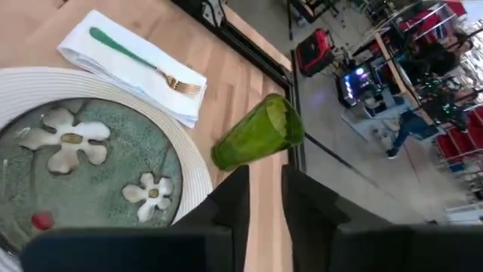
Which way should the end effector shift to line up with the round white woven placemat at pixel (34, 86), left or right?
Left.
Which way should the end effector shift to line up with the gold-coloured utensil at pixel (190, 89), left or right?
Left.
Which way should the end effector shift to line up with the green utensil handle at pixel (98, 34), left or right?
Left.
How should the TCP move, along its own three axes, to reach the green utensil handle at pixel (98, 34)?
9.7 inches left, 2.9 inches up, 13.4 inches forward.
